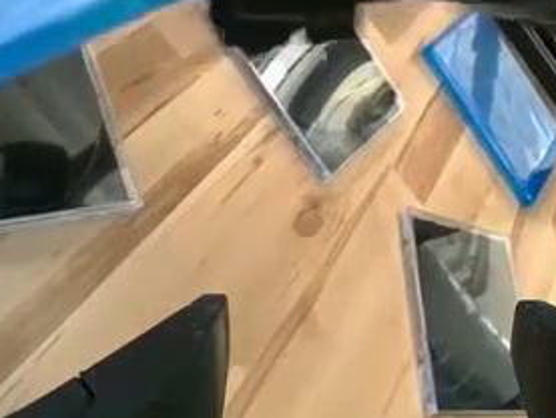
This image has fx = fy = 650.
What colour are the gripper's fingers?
The gripper's fingers are black.

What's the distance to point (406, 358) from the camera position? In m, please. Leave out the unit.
0.429

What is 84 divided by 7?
12

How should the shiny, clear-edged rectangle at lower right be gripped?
Gently, by its edges

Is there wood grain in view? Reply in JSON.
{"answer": "yes"}

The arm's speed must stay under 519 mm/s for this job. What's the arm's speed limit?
519 mm/s

